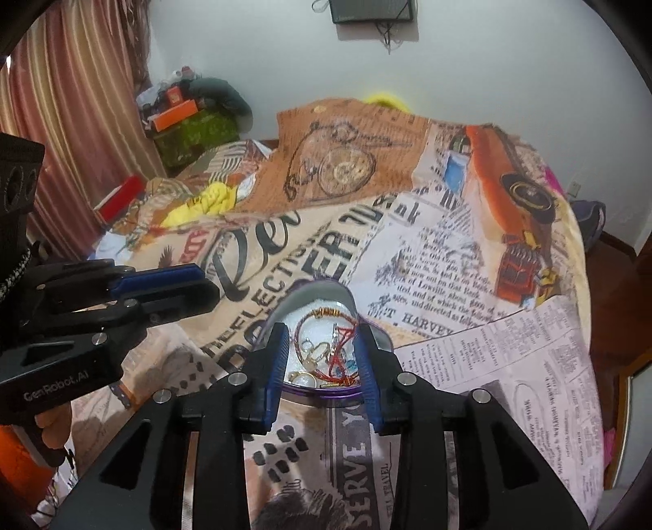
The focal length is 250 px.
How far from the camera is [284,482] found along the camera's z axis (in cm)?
11.7

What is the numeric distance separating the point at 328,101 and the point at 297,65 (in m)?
0.855

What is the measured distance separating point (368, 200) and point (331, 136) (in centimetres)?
25.4

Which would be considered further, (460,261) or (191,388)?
(460,261)

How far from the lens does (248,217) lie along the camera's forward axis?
18.78 inches

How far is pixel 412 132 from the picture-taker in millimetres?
549

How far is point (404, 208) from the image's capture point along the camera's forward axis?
334 mm

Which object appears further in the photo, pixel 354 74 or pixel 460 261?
pixel 354 74

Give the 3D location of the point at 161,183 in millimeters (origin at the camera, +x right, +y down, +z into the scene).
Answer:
(-648, -357, 860)

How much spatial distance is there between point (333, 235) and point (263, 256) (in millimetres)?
94

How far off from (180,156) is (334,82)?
106.1cm

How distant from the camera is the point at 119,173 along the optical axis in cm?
125.9

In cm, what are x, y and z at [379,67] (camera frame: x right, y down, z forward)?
(31.5, -102.6, 94.9)

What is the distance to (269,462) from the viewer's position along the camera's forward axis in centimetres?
12.8

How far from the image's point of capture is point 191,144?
1257mm

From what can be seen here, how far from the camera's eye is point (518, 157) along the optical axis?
42.3cm

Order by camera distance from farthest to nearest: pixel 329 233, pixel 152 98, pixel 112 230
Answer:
pixel 152 98
pixel 112 230
pixel 329 233

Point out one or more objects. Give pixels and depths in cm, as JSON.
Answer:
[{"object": "newspaper-print bedspread", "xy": [468, 318], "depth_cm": 19.7}, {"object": "purple heart-shaped tin", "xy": [326, 391], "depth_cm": 14.7}]
